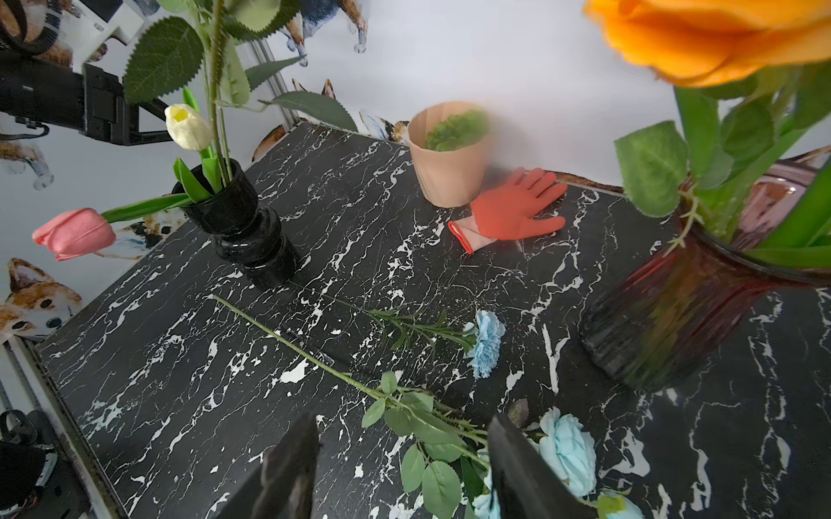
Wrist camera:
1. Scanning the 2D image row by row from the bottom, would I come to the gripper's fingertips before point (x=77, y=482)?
no
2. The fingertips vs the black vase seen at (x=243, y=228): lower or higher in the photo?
lower
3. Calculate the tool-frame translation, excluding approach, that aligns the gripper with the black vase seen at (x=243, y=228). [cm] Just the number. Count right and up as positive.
[-22.5, -5.2]
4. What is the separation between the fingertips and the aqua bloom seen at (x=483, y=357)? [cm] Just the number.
25.2
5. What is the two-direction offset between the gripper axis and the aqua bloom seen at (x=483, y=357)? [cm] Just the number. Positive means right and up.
[8.7, -14.7]
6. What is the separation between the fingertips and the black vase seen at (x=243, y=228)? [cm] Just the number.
39.3
